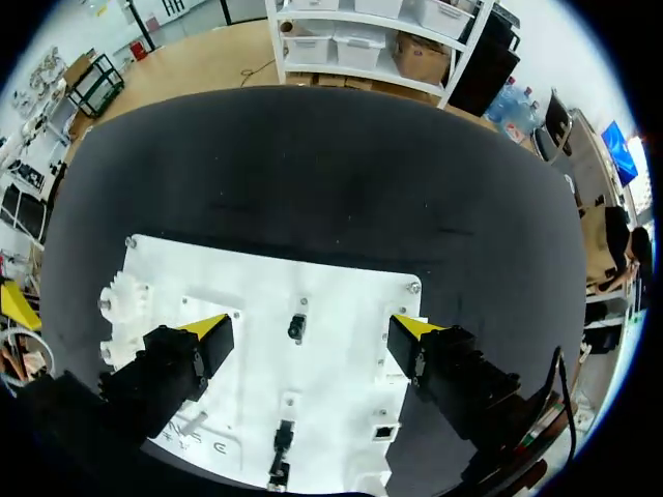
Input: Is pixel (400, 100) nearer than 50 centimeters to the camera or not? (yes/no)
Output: Yes.
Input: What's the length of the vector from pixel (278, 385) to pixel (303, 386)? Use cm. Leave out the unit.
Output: 2.0
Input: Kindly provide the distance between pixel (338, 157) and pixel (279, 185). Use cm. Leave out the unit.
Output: 6.3
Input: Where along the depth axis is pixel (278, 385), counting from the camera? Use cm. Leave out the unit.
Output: 14.5
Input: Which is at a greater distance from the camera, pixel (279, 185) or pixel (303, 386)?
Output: pixel (279, 185)
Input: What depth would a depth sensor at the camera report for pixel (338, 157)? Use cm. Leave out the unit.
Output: 20.0
